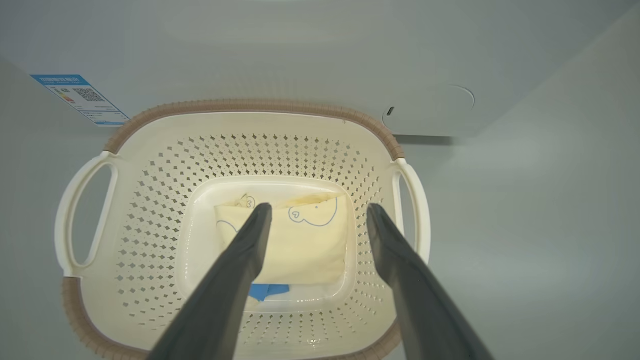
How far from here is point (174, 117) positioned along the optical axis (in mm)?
257

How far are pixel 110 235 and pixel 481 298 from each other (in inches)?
18.14

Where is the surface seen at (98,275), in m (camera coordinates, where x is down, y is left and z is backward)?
(0.087, 0.200, -0.216)

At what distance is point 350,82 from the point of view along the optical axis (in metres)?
0.271

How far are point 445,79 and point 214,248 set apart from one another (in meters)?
0.342

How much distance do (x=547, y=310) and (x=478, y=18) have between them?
40.9 centimetres

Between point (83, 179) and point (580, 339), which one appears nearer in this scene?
point (83, 179)

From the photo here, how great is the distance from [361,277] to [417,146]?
256 mm

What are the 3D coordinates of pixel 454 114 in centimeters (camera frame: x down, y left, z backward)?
(-8.6, -17.6, -32.2)

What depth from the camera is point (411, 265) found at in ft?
0.237

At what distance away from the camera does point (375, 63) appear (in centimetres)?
24.4

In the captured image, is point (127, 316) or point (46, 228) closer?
point (127, 316)

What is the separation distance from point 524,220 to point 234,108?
46.4cm

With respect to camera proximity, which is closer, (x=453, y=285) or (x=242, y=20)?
(x=242, y=20)

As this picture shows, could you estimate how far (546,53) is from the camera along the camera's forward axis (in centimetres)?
22.4

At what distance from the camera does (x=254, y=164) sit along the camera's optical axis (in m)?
0.319

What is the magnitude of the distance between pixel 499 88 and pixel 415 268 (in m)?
0.298

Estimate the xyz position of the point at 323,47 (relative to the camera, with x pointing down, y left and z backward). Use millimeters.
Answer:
(-124, -3, -227)

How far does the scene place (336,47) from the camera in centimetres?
22.7

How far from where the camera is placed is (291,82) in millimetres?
272

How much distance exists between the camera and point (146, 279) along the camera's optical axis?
0.272 m
